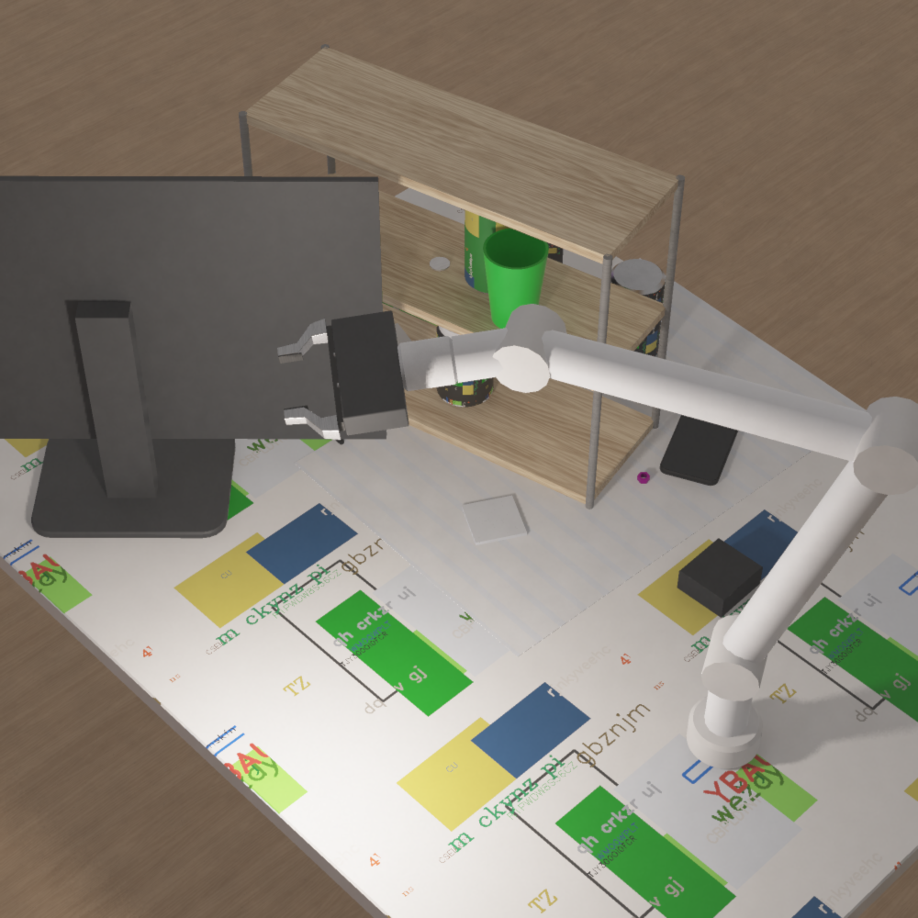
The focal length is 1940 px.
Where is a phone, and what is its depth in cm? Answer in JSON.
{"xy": [698, 451], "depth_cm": 226.0}
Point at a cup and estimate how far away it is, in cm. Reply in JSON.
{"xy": [513, 272], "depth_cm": 206.3}
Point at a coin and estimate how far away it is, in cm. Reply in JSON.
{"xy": [440, 263], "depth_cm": 221.4}
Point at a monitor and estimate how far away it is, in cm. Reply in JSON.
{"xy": [170, 333], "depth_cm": 206.1}
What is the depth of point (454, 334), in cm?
222.3
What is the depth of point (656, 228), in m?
3.61
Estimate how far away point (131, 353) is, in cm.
204.6
